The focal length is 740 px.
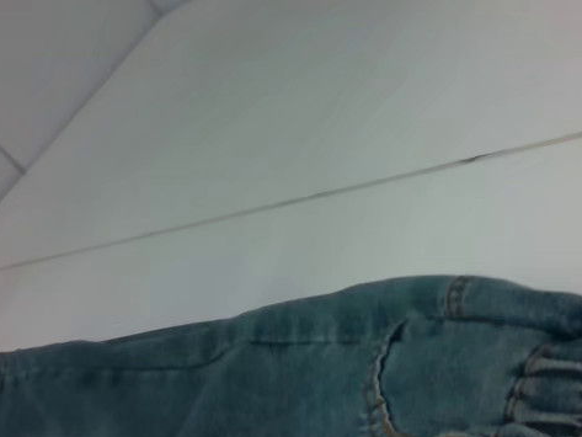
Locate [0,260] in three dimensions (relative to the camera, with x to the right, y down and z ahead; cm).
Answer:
(-30.7, 4.4, 78.8)

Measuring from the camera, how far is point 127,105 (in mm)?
940

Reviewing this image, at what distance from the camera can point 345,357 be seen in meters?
0.343

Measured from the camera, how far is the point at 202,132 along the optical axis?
0.719 metres

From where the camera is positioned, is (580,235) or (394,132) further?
(394,132)

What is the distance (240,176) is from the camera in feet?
1.952

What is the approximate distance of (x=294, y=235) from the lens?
1.580 ft

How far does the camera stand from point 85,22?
105.9 cm

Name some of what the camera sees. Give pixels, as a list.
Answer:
- pocket [415, 401]

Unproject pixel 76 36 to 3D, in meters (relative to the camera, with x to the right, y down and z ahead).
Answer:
(-0.301, -0.256, 1.047)

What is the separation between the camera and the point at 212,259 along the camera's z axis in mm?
522

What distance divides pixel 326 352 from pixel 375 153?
179mm

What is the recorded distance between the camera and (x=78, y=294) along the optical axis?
60.9 centimetres

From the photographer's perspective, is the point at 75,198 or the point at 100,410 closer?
the point at 100,410

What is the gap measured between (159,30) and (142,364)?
2.593 feet

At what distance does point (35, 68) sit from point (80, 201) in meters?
0.309

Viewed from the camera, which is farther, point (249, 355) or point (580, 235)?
point (249, 355)

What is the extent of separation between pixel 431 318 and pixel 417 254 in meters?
0.104
